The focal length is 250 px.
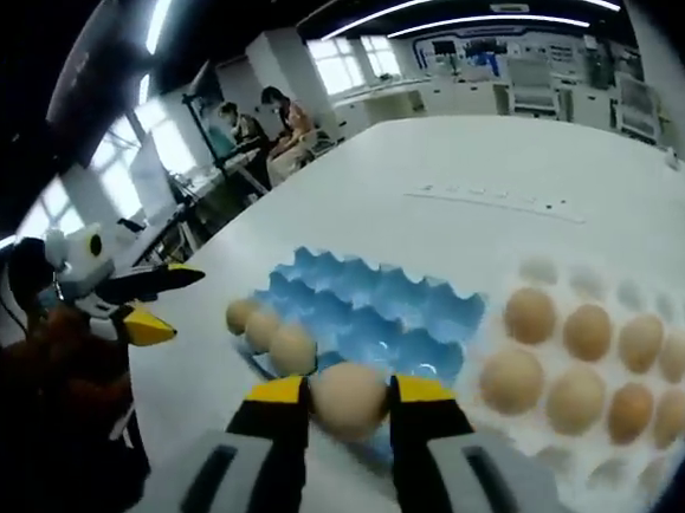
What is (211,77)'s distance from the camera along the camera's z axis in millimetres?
1119

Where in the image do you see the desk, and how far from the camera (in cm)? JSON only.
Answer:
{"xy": [441, 235], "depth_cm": 29.0}

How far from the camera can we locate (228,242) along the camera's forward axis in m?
0.52

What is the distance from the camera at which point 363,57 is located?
4.59 m

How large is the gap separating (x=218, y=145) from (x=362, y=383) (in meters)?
1.85

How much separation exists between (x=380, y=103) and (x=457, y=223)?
3148 mm

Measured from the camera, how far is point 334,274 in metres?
0.28

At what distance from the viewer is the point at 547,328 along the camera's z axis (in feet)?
0.39

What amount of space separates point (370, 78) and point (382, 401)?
6554 millimetres

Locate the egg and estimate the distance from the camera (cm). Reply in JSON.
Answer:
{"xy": [348, 400], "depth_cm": 9.8}

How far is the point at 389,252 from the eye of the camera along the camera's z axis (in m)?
0.30

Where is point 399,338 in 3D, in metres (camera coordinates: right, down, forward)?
(0.044, 0.064, 0.182)

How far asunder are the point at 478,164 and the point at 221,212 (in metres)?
2.07

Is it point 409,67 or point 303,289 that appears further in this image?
point 409,67

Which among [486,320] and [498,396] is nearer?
[498,396]

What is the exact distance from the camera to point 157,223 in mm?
600

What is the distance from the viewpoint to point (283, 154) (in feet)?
6.71

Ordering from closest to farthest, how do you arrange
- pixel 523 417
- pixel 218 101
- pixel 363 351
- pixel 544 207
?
pixel 523 417 → pixel 363 351 → pixel 544 207 → pixel 218 101

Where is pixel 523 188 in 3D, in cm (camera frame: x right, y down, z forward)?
(27.9, -10.8, 29.9)
